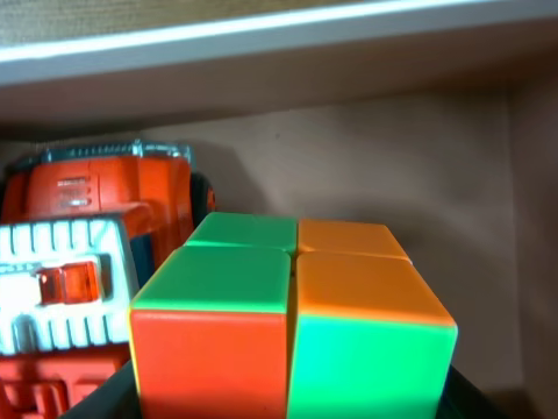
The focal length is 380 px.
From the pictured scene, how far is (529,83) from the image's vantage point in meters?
0.14

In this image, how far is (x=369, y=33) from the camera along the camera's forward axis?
71 mm

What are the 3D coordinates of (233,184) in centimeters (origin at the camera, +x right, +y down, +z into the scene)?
(-1.8, -1.0, 15.2)

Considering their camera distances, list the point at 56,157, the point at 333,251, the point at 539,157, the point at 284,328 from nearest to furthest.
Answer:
the point at 284,328
the point at 333,251
the point at 56,157
the point at 539,157

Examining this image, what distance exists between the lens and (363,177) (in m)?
0.15

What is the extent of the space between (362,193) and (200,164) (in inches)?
2.60

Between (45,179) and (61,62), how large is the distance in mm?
52

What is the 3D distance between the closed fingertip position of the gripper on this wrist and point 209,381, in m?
0.04

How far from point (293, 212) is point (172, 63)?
0.295 ft

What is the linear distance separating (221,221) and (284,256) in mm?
22

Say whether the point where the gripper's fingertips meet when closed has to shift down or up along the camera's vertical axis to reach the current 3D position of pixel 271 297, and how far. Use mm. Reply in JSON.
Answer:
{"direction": "up", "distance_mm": 20}

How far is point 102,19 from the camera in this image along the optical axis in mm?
145

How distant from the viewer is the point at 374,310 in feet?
0.19

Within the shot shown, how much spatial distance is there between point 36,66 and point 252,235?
5.2 centimetres

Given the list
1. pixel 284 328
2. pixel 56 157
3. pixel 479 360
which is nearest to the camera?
pixel 284 328

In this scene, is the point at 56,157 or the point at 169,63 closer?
the point at 169,63

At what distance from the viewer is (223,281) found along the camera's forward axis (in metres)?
0.07

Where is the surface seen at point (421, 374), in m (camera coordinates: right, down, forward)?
(0.023, 0.026, 0.059)

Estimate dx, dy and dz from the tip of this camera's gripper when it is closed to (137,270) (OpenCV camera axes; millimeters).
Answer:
(-40, -18, 6)

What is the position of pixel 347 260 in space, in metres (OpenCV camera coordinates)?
(0.014, 0.010, 0.075)

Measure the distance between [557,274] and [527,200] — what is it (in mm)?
31

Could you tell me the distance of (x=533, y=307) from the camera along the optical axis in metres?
0.16

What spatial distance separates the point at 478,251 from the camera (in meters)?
0.16

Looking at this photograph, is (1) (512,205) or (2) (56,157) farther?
(1) (512,205)

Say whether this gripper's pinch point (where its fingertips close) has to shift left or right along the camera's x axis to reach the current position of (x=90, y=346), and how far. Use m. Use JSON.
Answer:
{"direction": "left", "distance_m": 0.049}

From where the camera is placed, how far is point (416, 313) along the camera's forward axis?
0.06m

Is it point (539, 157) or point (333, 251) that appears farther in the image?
point (539, 157)
